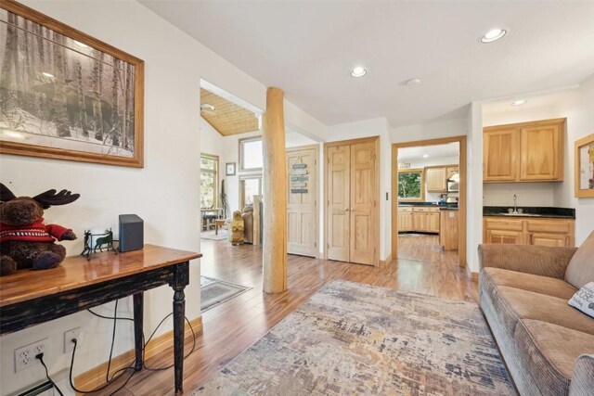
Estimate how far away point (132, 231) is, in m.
1.40
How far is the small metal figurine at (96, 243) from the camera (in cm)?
131.8
